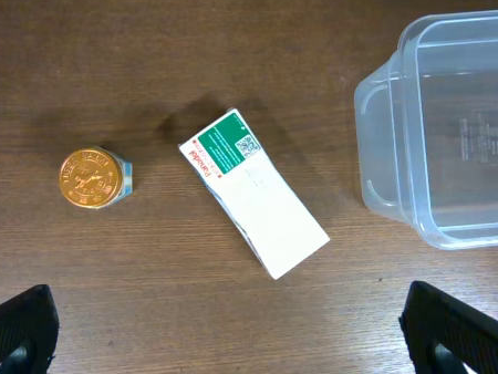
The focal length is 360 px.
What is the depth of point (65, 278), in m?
0.282
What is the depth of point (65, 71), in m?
0.285
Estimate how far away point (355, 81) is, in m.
0.301
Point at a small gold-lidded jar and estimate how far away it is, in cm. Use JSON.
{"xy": [95, 170], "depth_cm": 23.3}
